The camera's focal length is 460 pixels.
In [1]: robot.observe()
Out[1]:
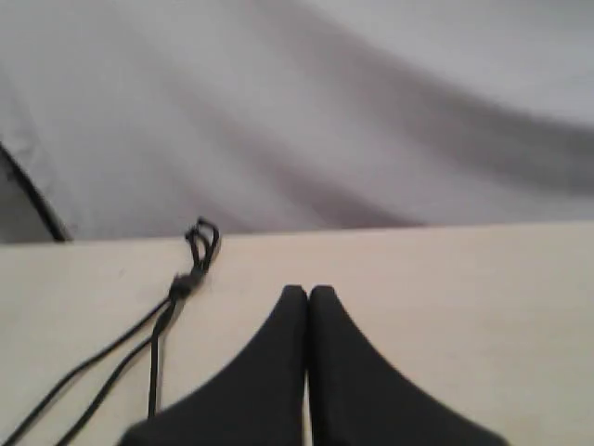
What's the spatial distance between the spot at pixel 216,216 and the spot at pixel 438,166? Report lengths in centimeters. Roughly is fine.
50 cm.

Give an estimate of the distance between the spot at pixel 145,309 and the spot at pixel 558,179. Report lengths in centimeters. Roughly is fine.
72 cm.

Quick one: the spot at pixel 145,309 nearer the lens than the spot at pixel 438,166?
Yes.

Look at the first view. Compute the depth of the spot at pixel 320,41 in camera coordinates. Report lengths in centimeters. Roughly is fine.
79 cm.

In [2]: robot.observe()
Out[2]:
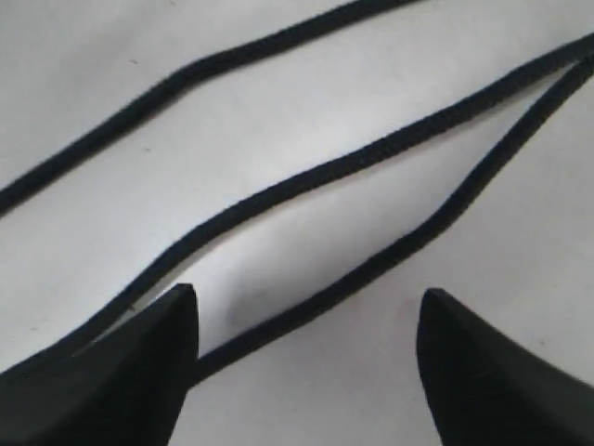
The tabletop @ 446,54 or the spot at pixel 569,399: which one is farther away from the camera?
The tabletop @ 446,54.

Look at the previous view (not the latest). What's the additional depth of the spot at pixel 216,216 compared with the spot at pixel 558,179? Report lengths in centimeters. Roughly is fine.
24 cm.

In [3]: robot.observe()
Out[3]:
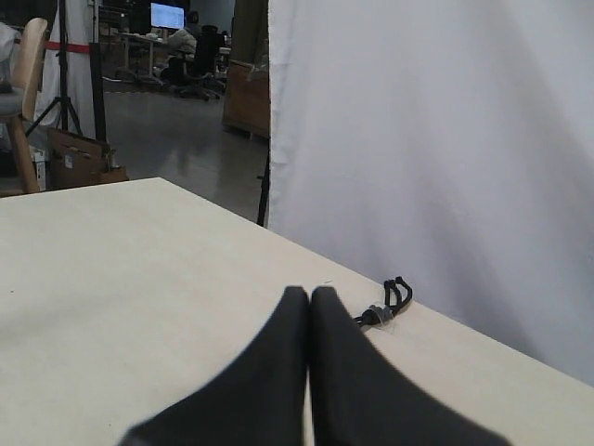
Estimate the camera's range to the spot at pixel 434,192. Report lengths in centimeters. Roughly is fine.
104 cm.

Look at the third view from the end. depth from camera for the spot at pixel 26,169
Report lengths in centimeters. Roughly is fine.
111 cm.

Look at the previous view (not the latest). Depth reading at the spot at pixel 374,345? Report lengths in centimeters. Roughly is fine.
15 cm.

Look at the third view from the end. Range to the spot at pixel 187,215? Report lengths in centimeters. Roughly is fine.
108 cm.

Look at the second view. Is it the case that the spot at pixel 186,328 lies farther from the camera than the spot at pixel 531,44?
No.

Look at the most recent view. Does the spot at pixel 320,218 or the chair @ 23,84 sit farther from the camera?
The chair @ 23,84.

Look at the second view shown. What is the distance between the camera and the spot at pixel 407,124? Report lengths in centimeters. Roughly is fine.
16 cm.

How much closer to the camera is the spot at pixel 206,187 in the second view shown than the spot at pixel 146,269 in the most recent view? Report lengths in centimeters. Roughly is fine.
58 cm.

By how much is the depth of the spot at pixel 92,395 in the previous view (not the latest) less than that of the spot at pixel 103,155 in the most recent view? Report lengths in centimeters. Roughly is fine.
299 cm.

